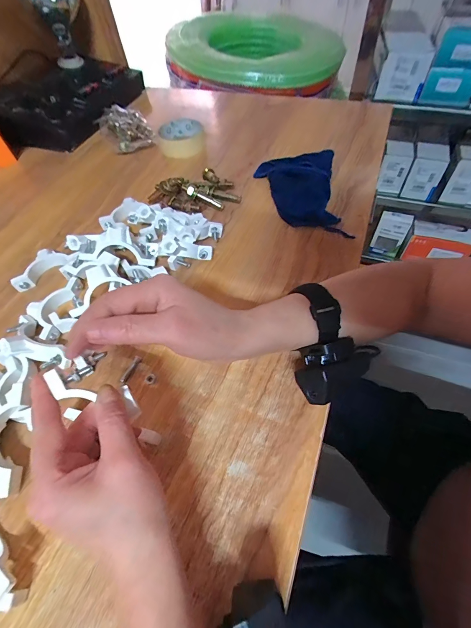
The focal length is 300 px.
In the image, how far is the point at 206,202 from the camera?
1.455ft

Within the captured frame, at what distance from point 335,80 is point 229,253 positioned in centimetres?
85.7

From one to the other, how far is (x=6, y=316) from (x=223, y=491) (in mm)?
323

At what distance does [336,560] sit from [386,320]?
1.379 ft

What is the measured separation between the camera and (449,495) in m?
0.375

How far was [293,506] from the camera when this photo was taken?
0.765ft

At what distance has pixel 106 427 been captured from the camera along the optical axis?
183mm

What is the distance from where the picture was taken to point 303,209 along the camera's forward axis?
16.27 inches

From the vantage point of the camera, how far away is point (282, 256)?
0.388m

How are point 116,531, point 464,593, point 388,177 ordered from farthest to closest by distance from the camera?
point 388,177 → point 464,593 → point 116,531

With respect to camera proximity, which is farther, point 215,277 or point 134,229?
point 134,229

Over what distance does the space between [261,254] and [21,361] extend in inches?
11.59

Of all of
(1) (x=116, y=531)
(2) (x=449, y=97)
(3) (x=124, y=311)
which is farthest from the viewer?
(2) (x=449, y=97)

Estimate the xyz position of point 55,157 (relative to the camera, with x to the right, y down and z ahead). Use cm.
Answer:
(-35.4, -30.8, 58.6)

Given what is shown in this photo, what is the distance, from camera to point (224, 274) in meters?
0.376

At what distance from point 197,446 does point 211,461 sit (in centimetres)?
1.7

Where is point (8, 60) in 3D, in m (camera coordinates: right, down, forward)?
(-0.503, -0.563, 0.662)

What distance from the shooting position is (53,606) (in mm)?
210

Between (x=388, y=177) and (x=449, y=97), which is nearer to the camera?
(x=449, y=97)

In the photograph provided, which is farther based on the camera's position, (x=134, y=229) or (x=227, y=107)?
(x=227, y=107)

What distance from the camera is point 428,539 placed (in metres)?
0.404

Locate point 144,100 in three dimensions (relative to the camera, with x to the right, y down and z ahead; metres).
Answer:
(-0.235, -0.551, 0.767)

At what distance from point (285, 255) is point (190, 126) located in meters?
0.381
